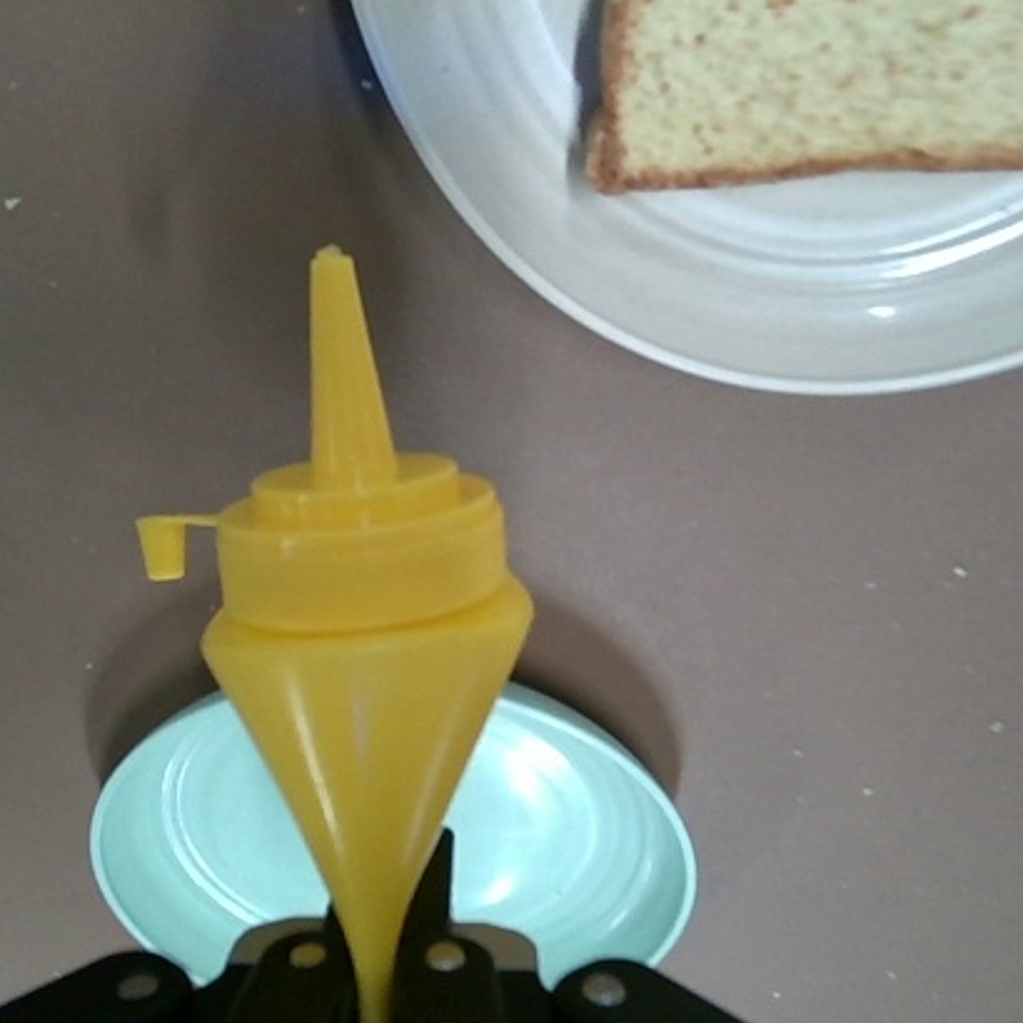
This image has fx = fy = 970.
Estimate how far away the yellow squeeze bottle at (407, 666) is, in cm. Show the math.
Actual size ~ 3.9 cm
Edges: (249, 728), (531, 619)
Size in the image = sqrt((531 - 249)**2 + (728 - 619)**2) = 302 px
Distance = focal length * actual size / size in the image = 970 * 3.9 / 302 = 12.5 cm
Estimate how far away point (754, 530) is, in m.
0.26
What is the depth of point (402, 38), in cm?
17.1
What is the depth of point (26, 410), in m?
0.24
